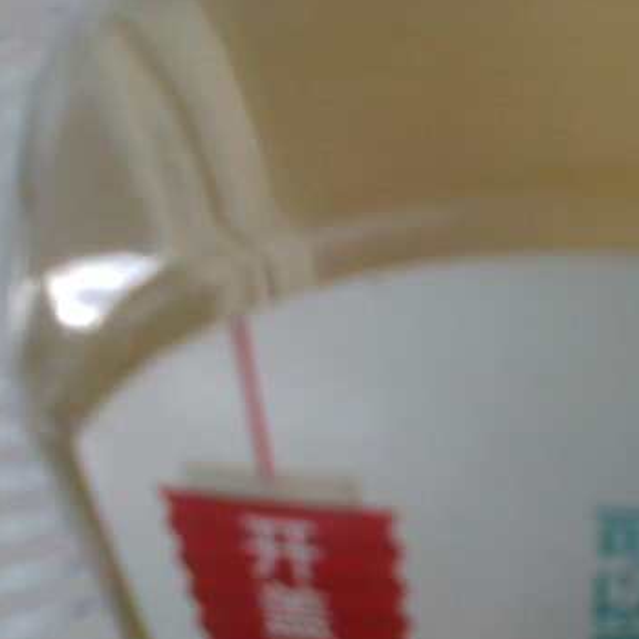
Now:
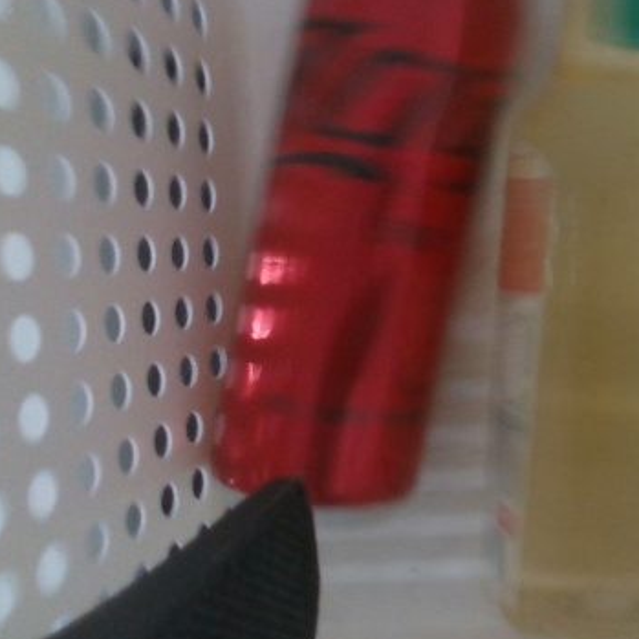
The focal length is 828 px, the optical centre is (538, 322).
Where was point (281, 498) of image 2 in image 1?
on the gripper
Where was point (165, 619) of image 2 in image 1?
on the gripper
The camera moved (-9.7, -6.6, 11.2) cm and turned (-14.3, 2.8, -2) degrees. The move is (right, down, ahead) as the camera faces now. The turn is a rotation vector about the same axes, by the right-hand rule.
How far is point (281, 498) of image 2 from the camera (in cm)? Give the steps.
Match in image 1: it moves with the camera, so can't triangulate
Depth ~ 10.8 cm
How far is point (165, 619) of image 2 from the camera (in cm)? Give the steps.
Match in image 1: it moves with the camera, so can't triangulate
Depth ~ 8.1 cm
